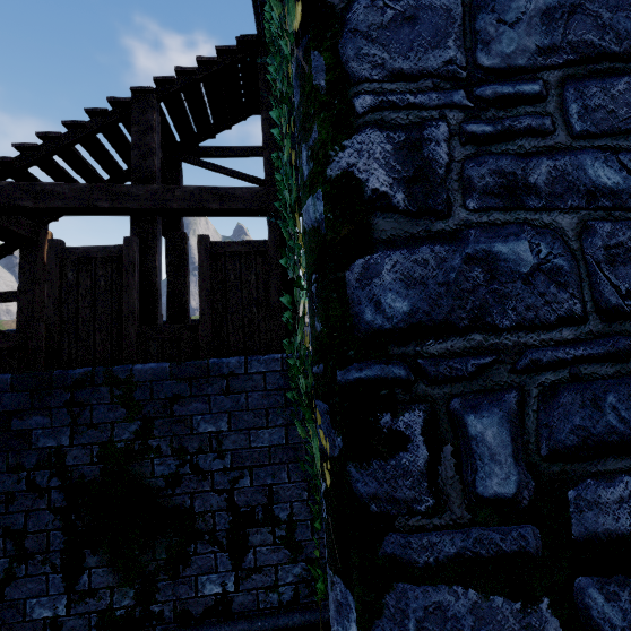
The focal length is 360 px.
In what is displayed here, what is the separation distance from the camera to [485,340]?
5.96 ft

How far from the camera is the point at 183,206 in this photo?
539 centimetres

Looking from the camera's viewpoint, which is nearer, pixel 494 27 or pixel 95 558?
pixel 494 27

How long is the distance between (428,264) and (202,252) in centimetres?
371

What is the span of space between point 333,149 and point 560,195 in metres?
1.25

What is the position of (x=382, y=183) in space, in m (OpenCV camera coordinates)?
(0.36, -0.70, 1.91)

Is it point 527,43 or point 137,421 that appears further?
point 137,421

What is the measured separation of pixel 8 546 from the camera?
134 inches

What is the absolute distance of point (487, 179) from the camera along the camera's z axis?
1.92 meters

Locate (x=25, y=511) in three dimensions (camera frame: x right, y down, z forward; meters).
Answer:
(-2.73, 1.84, 3.45)

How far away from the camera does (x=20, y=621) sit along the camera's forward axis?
3332 mm

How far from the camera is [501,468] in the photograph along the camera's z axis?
174cm

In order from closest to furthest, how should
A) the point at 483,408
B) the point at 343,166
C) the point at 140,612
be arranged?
the point at 483,408, the point at 343,166, the point at 140,612

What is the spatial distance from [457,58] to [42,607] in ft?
17.9

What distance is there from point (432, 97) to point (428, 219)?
28.0 inches

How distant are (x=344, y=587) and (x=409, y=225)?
1885mm

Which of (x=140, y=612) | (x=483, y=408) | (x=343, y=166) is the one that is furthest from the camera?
(x=140, y=612)

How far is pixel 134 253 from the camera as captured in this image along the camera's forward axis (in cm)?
477

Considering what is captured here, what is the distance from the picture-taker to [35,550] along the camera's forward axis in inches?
135

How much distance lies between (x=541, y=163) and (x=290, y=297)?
6.05ft

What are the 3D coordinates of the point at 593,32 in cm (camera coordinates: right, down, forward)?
(160, -163, 205)

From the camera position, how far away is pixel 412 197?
191 cm

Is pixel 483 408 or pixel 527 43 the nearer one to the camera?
pixel 483 408
